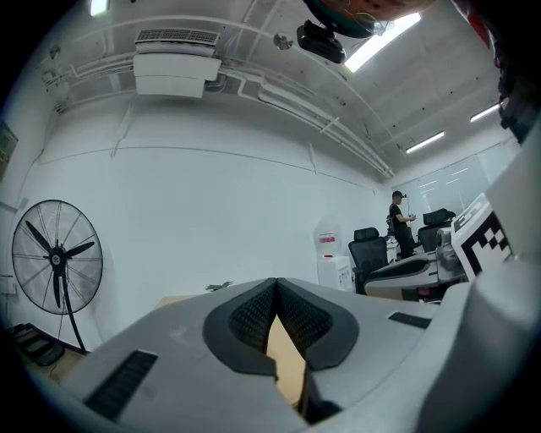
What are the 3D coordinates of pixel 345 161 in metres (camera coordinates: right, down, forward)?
(1.676, -1.274, 2.604)

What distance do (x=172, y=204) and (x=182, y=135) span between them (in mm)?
778

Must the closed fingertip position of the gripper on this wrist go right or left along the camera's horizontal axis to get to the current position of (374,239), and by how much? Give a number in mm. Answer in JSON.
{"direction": "right", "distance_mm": 1324}

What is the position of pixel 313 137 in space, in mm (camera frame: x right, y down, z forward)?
(774, -1517, 2181)

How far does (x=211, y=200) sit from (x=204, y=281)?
0.690 meters

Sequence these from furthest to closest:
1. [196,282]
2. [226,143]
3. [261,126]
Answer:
[261,126], [226,143], [196,282]

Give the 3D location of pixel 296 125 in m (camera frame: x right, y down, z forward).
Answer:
(0.422, -1.646, 2.023)

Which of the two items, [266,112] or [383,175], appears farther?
[383,175]

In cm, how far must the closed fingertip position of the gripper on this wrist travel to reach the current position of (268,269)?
116.4

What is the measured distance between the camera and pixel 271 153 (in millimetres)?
1559

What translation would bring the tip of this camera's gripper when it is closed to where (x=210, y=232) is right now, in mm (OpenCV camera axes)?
(-536, 85, 908)

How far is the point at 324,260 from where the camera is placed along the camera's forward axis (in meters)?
1.388

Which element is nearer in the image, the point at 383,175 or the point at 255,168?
the point at 255,168

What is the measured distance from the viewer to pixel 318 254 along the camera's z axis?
149.6cm

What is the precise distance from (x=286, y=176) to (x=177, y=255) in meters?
1.430

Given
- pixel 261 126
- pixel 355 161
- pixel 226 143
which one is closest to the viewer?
pixel 226 143

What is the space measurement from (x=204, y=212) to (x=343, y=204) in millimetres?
2126

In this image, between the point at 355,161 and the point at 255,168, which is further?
the point at 355,161

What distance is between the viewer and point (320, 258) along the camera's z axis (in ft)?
4.781

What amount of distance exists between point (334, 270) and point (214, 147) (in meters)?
1.847

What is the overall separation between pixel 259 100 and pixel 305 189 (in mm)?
1265

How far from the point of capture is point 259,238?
121.2 centimetres

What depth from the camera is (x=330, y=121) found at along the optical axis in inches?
61.83

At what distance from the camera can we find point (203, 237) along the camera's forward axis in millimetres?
977

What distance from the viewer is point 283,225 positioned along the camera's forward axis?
1.378 meters

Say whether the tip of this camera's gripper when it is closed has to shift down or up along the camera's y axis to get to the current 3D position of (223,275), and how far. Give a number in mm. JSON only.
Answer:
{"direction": "down", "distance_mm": 448}

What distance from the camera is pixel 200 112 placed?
1214 millimetres
